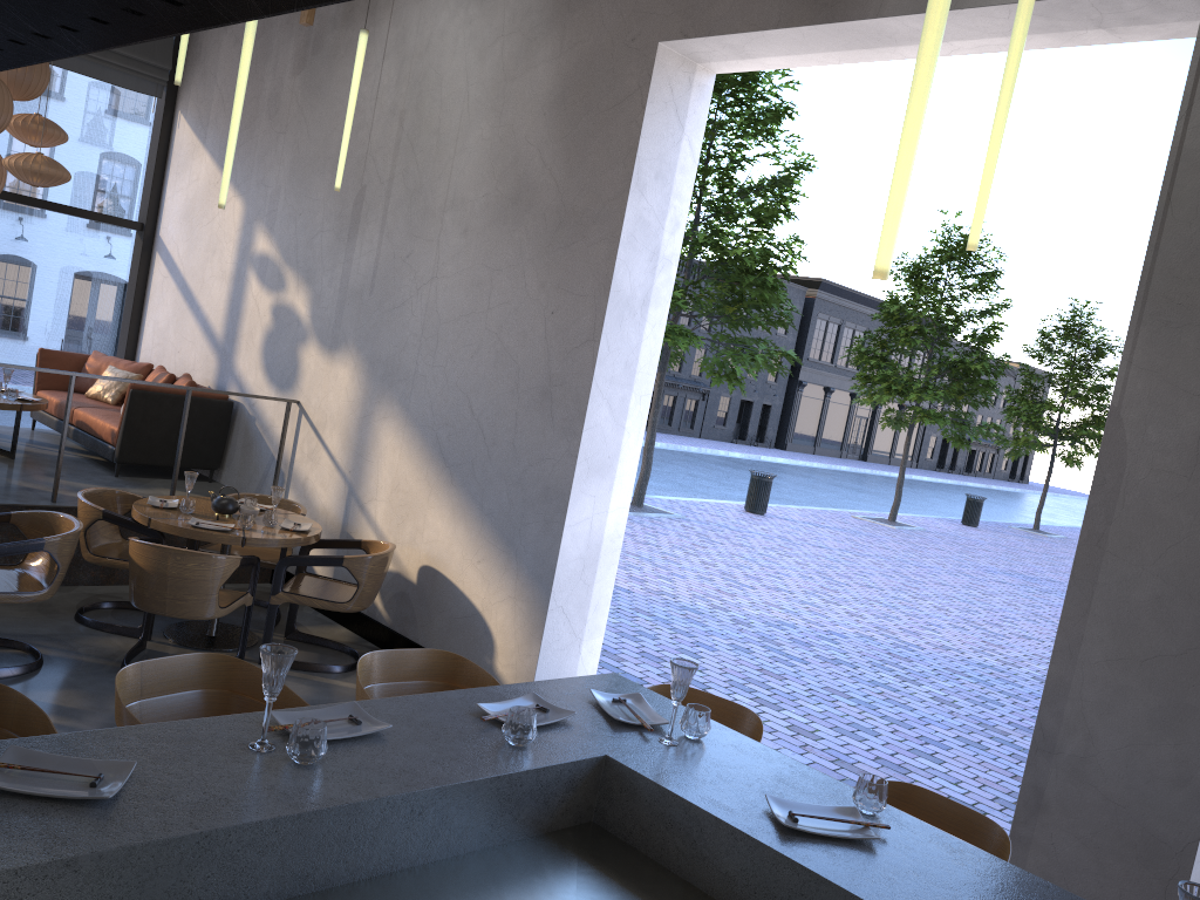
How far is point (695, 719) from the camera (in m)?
2.894
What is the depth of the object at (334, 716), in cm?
247.5
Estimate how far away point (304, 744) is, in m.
2.241
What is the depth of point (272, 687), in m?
2.266
